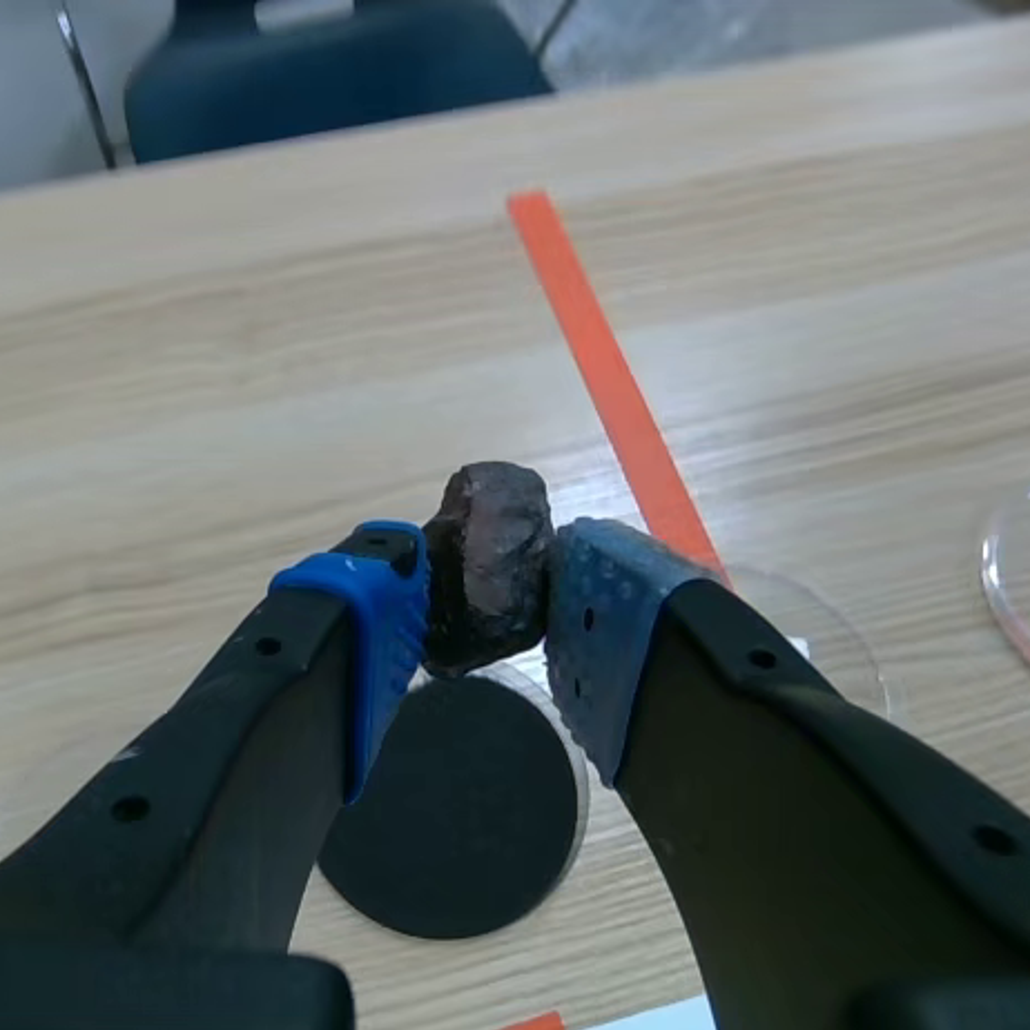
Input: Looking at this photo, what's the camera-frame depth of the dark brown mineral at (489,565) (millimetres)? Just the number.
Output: 134
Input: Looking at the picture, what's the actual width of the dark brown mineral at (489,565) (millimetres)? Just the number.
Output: 18
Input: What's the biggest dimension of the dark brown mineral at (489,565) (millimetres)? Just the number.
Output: 32
